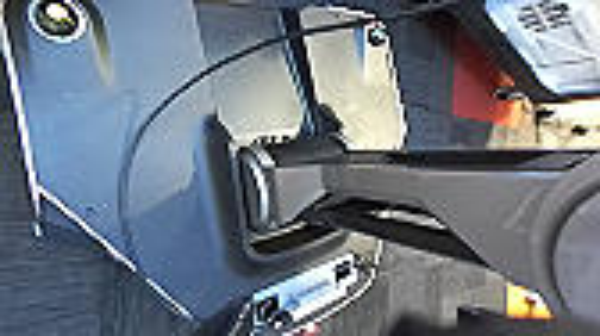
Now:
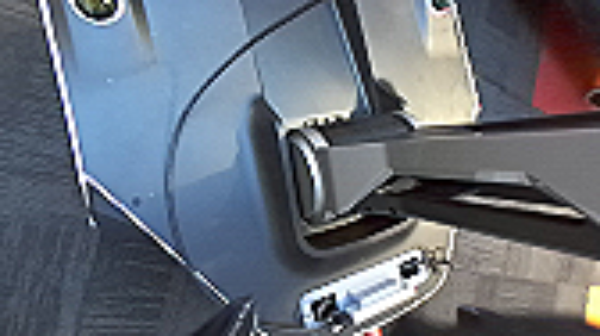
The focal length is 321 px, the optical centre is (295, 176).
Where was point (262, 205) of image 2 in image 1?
[213, 216]
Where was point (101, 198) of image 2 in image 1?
[54, 208]
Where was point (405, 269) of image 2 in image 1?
[337, 272]
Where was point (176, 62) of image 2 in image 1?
[135, 81]
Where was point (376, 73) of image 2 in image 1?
[319, 98]
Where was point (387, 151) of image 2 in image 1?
[322, 173]
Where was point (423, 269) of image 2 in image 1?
[354, 272]
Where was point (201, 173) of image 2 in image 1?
[156, 185]
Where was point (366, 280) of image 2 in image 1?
[304, 282]
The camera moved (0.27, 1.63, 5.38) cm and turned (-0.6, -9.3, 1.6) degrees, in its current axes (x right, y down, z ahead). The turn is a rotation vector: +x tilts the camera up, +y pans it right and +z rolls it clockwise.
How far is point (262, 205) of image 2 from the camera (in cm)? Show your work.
Match in image 1: (213, 216)
Lens distortion: small
Without the rotation = (213, 216) rotated by (0.6, 9.3, -1.6) degrees = (268, 213)
Disparity in y = 213 - 205 = 8 px, too small to triangulate
Depth ≈ 42.7 cm
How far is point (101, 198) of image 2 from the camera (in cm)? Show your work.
Match in image 1: (54, 208)
Lens distortion: small
Without the rotation = (54, 208) rotated by (0.6, 9.3, -1.6) degrees = (128, 207)
Disparity in x = 128 - 101 = 27 px
Pixels from centre = 128 - 295 = -167 px
Depth = (focal length × move right - pixels from centre × move ahead) / disparity = (321 × 0.27 - (-167) × 5.38) / 27 = (86.67 - (-898.46)) / 27 = 985.13 / 27 = 36.5 cm
